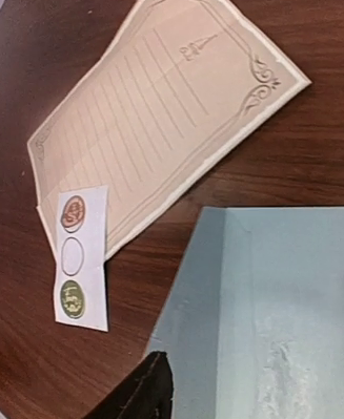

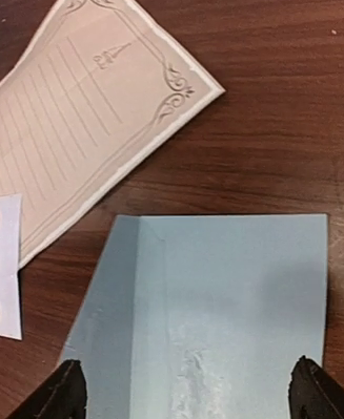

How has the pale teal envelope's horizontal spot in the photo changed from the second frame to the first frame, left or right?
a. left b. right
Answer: b
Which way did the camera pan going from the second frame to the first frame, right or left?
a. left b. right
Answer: a
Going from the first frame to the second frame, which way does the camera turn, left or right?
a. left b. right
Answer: b
